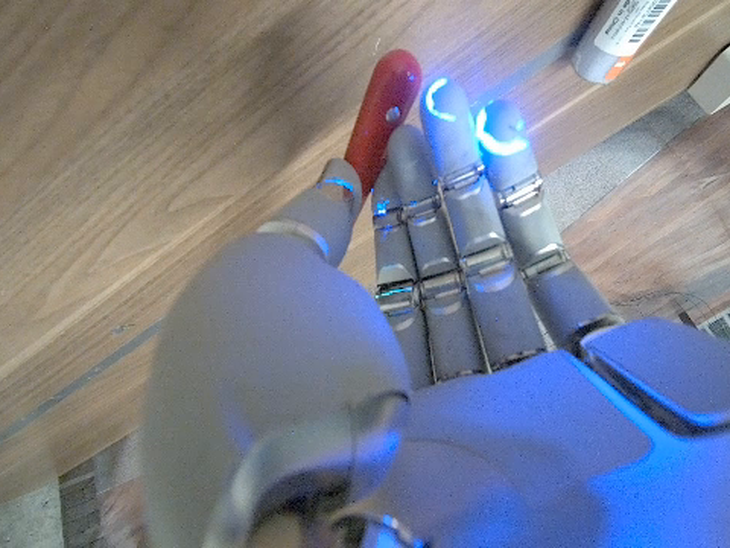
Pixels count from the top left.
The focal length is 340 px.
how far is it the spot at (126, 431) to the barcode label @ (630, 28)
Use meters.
0.845 meters.

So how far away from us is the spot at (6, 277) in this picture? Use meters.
0.197 meters.

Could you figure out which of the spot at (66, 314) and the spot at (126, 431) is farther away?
The spot at (126, 431).

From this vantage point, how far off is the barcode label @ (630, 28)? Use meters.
0.220 meters.

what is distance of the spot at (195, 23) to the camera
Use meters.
0.137 meters.

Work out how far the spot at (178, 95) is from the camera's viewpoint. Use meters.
0.156 meters.

